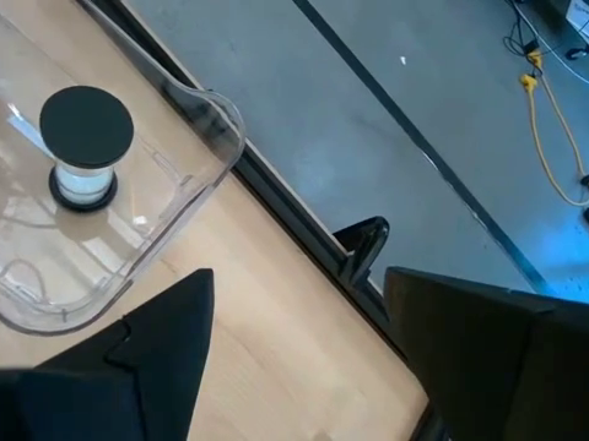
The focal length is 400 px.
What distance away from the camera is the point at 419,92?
1.885 m

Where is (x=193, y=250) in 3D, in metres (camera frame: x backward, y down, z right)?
(-0.321, 0.024, -0.083)

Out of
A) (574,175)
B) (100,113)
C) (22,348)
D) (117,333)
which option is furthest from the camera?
(574,175)

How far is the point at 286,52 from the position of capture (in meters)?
1.574

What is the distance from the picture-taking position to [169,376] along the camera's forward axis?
2.72 inches

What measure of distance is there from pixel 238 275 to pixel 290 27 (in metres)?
1.528

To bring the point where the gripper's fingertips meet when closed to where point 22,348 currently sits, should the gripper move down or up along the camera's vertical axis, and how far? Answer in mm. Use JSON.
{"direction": "down", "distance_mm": 66}

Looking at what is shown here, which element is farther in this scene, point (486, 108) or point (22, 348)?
point (486, 108)

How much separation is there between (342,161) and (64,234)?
1.353 m

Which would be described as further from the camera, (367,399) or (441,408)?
(367,399)

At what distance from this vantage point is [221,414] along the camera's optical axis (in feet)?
0.983

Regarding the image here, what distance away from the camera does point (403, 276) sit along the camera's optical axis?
0.319 feet

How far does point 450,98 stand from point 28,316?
6.815 feet

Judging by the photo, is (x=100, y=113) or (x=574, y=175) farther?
(x=574, y=175)

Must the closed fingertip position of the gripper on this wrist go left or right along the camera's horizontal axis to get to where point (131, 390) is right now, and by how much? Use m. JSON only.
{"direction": "left", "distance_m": 0.026}

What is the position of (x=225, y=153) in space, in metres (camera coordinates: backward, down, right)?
(-0.352, -0.060, -0.062)

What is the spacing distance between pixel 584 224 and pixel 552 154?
0.418m

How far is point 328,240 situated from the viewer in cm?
36.4

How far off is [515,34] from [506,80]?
1.331ft

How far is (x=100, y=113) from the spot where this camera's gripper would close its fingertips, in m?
0.167

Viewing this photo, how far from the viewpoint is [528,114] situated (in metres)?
2.283

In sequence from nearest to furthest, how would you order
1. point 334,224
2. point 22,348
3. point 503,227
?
point 22,348, point 334,224, point 503,227

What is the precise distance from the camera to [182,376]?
0.249 ft

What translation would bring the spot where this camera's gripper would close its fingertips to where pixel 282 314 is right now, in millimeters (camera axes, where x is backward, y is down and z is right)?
(-235, 63, -14)

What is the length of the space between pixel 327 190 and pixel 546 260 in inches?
50.11

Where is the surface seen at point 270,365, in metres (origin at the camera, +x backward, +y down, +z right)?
(-0.328, 0.120, -0.020)

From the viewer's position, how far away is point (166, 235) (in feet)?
0.976
